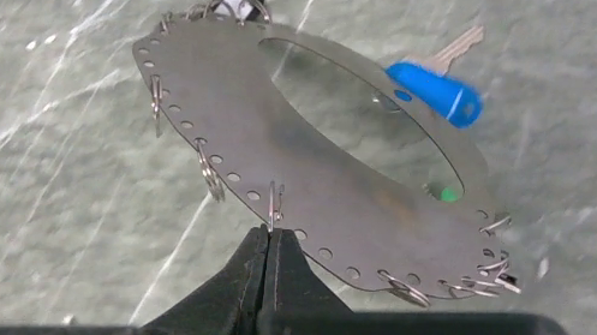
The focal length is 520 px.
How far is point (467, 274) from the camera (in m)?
0.181
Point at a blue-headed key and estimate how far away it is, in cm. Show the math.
Pixel: (421, 77)
Edges: (434, 55), (467, 125)
Apparent size = sqrt((467 - 434)**2 + (125 - 55)**2) = 77 px
Physical size ~ 3.9 cm
Depth = focal length * physical size / apparent size = 520 * 3.9 / 77 = 26.3 cm
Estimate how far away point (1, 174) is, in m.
0.267
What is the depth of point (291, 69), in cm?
26.3
